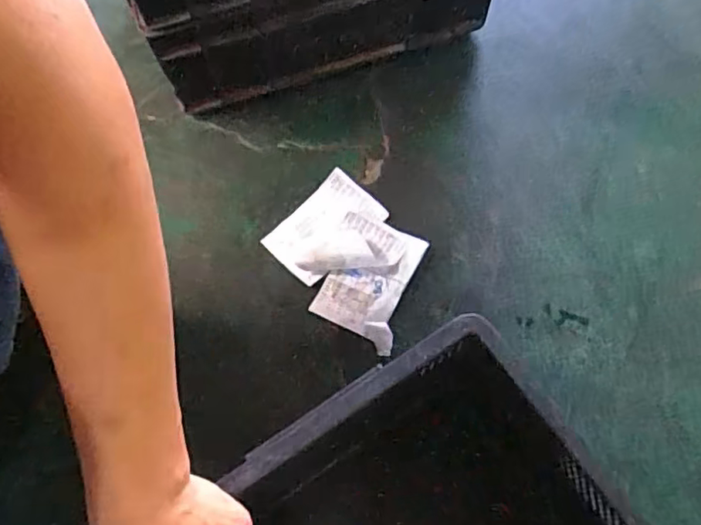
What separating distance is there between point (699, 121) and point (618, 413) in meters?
0.31

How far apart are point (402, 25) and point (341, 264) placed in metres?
0.25

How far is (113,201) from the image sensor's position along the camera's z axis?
9.03 inches

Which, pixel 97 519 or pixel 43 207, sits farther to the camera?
pixel 97 519

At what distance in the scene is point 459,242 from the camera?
20.66 inches

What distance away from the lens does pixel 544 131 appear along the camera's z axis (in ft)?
1.88

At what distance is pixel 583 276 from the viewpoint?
50.7 centimetres

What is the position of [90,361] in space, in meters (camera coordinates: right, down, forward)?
(-0.110, 0.042, 0.249)

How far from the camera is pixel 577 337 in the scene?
1.587ft

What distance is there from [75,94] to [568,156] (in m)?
0.47

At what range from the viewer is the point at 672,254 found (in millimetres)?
510

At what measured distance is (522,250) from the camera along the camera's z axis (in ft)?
1.70

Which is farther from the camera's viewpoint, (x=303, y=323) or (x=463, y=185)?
(x=463, y=185)

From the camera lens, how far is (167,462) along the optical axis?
0.28m

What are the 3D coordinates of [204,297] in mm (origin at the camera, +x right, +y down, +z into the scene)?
(-131, 32, 525)

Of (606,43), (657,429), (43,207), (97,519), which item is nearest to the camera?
(43,207)

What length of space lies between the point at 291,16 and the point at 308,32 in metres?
0.02

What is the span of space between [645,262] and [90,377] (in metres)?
0.45

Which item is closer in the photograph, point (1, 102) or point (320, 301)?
point (1, 102)

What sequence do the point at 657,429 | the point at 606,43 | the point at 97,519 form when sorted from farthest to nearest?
1. the point at 606,43
2. the point at 657,429
3. the point at 97,519

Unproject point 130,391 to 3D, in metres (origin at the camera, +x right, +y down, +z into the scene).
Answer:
(-0.096, 0.056, 0.255)

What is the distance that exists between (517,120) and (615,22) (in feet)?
0.56

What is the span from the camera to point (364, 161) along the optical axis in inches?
22.15
